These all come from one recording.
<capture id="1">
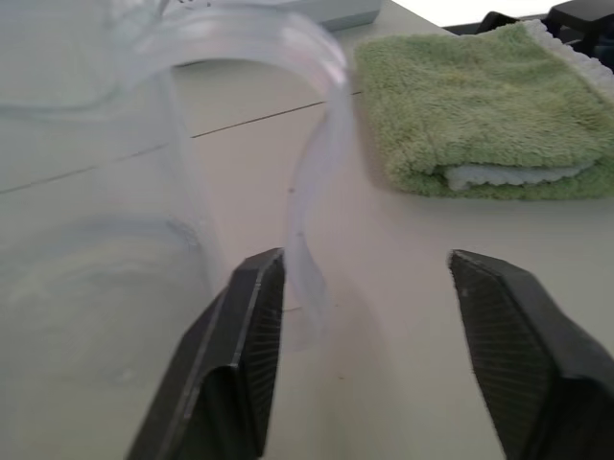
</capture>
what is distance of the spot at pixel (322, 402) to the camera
approx. 106 millimeters
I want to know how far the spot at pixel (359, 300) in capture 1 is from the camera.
approx. 133 millimeters
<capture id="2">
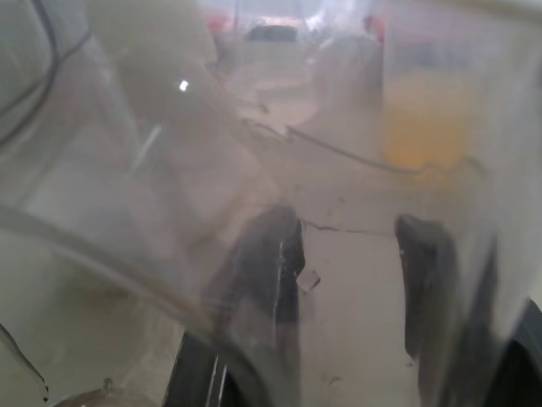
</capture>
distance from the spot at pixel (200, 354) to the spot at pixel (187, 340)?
approx. 4 millimeters
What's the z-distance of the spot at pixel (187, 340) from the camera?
approx. 67 millimeters
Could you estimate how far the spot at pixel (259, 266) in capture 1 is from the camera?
approx. 78 millimeters
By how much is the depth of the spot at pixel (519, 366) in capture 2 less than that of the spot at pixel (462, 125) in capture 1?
120 millimeters
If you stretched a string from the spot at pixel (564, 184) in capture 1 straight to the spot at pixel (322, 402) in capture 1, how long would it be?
approx. 158 millimeters
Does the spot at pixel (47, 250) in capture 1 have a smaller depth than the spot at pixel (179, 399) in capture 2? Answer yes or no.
no
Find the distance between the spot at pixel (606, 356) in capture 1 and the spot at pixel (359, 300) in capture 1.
approx. 80 millimeters
